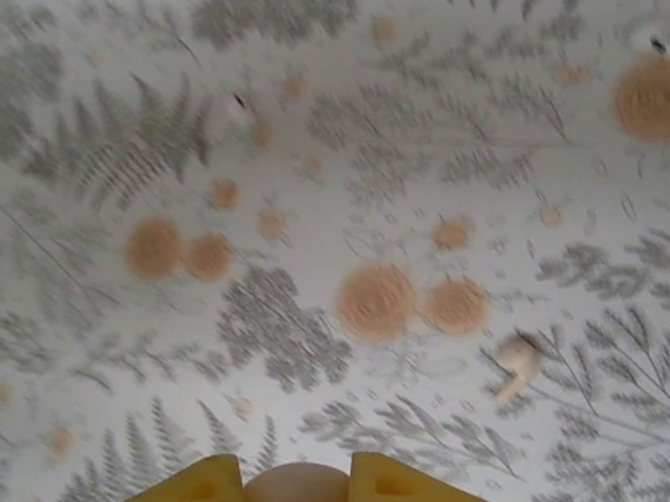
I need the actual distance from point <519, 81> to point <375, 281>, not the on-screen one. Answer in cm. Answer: 13.2 centimeters
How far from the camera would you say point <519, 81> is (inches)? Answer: 13.5 inches
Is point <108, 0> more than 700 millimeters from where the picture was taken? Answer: No
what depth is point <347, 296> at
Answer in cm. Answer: 34.3 centimeters
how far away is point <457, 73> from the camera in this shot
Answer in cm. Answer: 35.6 centimeters
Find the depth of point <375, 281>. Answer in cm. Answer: 34.1 centimeters
